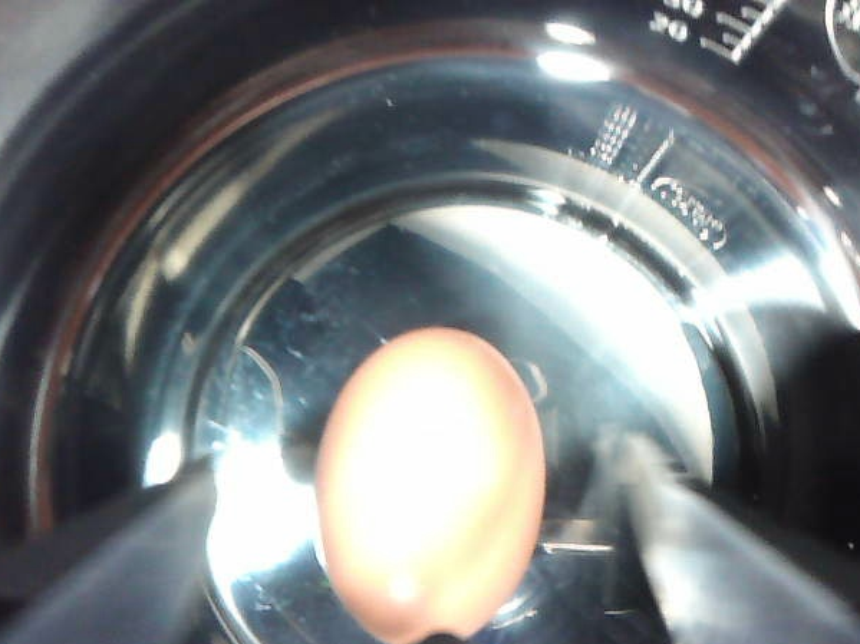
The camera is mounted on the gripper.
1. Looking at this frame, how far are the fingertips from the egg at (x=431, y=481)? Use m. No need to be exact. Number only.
0.03
